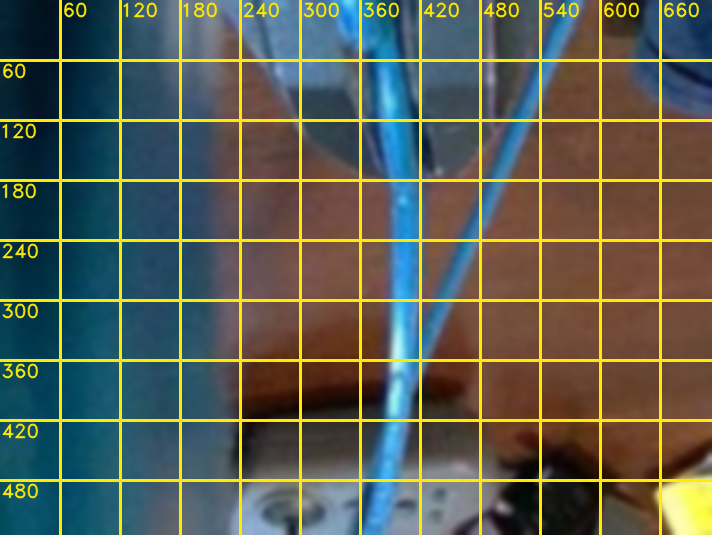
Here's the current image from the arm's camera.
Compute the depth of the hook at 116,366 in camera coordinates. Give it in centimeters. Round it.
About 5 cm from the camera.
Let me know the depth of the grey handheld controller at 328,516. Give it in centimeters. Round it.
Estimated at 37 cm.
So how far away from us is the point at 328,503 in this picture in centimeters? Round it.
That's 37 cm.
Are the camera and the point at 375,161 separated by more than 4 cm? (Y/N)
Y
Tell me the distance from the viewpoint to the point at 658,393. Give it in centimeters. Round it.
Depth: 40 cm.
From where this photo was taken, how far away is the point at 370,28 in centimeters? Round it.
The depth is 7 cm.
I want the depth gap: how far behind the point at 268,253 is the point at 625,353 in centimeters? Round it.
The point at 625,353 is farther by 7 cm.
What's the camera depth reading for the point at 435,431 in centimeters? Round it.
It's roughly 37 cm from the lens.
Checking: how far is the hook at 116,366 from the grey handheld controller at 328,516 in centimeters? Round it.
Roughly 34 cm.
